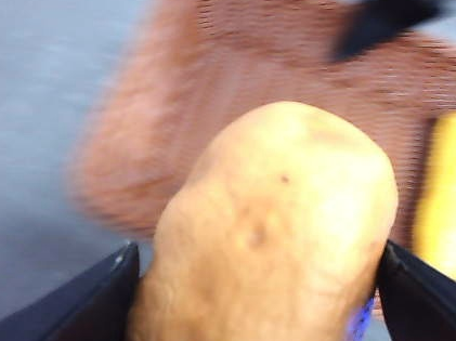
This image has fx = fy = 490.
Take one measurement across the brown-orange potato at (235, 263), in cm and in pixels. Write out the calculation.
Real size ≈ 5.3 cm
Endpoints: (153, 239), (369, 303)
Size in the image = sqrt((369 - 153)^2 + (303 - 239)^2) = 225 px
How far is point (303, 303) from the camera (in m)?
0.10
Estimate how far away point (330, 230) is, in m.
0.10
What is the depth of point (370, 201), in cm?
11.0
